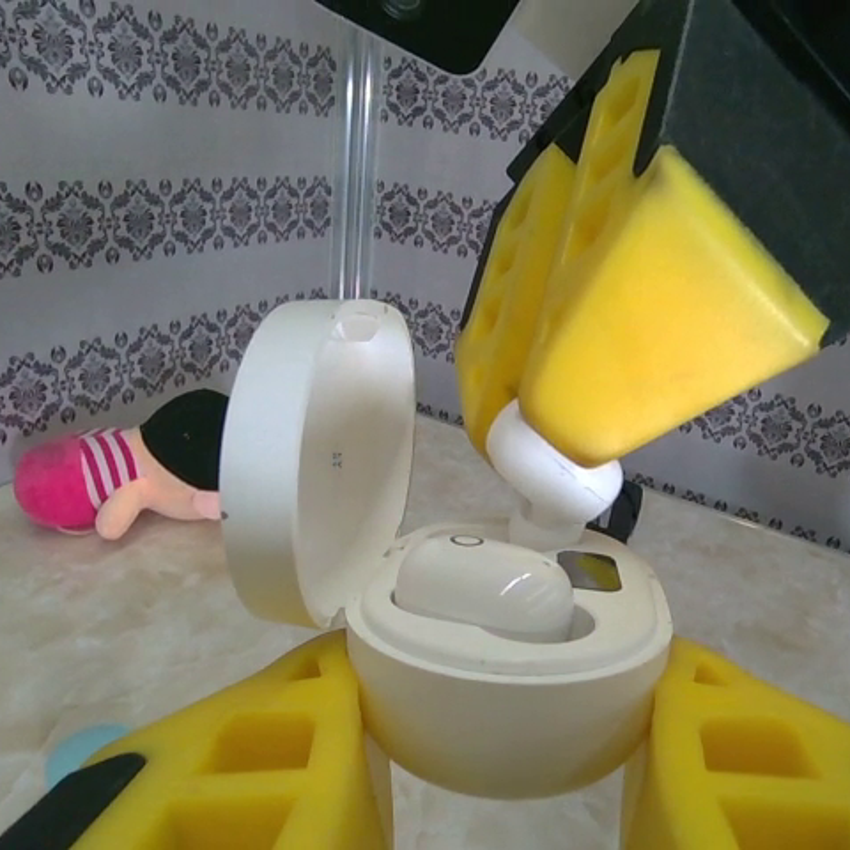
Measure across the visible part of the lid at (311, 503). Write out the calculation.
Real size ≈ 3.8 cm
Edge pixels: (301, 626), (330, 299)
Size in the image = √((330 − 301)² + (626 − 299)²) = 328 px
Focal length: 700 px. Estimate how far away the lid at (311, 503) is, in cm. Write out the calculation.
Depth = focal length × real size / size in the image = 700 × 3.8 / 328 = 8.1 cm
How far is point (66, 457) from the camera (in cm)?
50.5
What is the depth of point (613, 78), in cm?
11.4
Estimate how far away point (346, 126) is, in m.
0.80
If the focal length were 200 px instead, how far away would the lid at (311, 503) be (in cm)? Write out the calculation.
Depth = focal length × real size / size in the image = 200 × 3.8 / 328 = 2.3 cm
